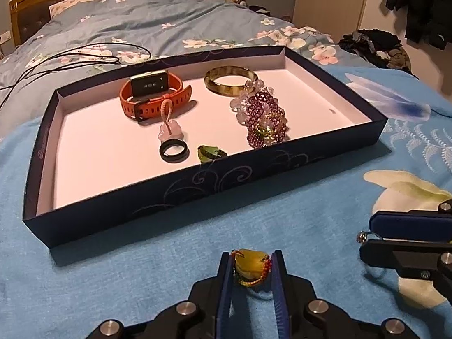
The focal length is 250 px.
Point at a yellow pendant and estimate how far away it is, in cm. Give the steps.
Location: (251, 263)
Edge pixels: (250, 249), (253, 286)
Size in pixels = √((253 − 250)² + (286 − 249)²) = 37 px
Actual size ≈ 1.9 cm
Distance = focal length × actual size ÷ size in pixels = 250 × 1.9 ÷ 37 = 12.8 cm
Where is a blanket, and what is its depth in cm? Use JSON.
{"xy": [44, 278], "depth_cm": 11.2}
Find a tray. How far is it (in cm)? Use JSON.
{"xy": [208, 191], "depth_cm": 16.4}
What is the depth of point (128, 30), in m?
0.767
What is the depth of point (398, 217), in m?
0.129
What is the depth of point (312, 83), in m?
0.285
